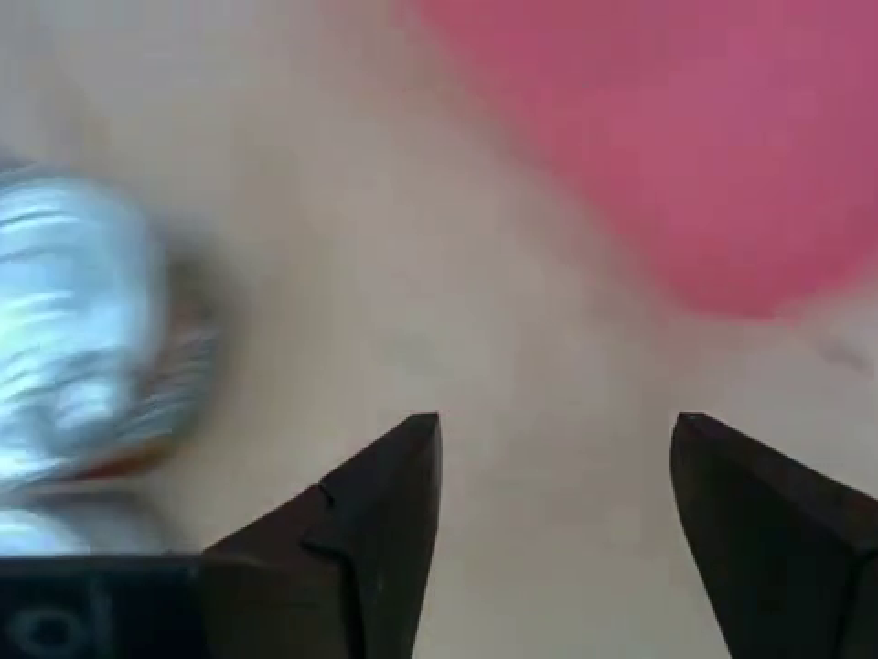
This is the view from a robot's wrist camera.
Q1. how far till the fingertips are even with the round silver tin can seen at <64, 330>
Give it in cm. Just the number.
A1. 4.6

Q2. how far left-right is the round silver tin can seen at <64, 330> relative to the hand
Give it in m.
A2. 0.122 left

